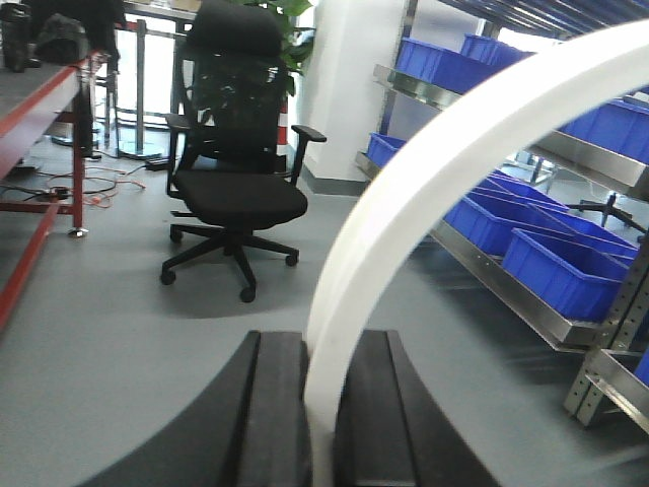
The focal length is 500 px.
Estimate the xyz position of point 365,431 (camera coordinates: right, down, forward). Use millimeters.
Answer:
(8, 33, 78)

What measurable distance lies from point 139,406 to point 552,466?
1.225 metres

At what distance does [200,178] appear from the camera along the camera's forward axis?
2.075 meters

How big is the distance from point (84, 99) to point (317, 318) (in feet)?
7.065

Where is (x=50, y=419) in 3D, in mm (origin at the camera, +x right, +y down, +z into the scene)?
(-700, 533, 1338)

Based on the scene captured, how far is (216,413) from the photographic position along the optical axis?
80 mm

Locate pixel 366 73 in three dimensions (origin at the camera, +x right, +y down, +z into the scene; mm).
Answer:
(305, -849, 2938)

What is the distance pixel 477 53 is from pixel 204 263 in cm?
177.4

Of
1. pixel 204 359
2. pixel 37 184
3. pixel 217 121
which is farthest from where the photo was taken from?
pixel 37 184

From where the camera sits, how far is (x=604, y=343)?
1.603 m

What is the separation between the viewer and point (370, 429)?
78mm

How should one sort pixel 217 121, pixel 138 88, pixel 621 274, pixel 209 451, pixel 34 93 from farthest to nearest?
pixel 138 88 → pixel 217 121 → pixel 621 274 → pixel 34 93 → pixel 209 451

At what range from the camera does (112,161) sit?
3125 millimetres

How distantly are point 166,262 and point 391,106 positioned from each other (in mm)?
1660

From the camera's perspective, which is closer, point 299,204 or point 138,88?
point 299,204

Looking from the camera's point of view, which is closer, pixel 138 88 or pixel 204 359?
pixel 204 359

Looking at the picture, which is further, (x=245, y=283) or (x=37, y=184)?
(x=37, y=184)

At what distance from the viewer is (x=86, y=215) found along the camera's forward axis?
2.431m

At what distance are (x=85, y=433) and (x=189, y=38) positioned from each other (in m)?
1.498

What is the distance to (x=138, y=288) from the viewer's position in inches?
76.92

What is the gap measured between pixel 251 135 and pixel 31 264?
100.8cm

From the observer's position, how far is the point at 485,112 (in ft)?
0.260

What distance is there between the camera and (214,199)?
6.227 feet
